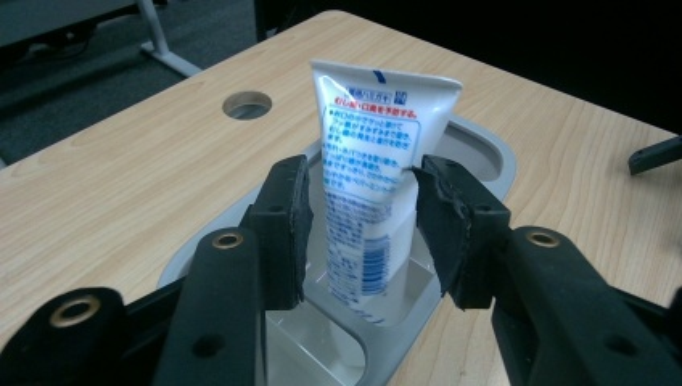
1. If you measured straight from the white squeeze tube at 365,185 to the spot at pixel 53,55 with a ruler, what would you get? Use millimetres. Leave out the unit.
2052
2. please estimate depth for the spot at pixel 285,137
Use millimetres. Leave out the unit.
326
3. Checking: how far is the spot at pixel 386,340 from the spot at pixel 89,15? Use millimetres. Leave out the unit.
1735
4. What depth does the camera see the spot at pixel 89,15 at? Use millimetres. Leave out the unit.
1332
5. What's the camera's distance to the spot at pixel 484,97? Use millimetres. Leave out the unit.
386
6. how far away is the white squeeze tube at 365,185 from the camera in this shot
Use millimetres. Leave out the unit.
122
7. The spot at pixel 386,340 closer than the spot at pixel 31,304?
yes
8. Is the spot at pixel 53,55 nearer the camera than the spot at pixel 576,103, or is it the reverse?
spot at pixel 576,103
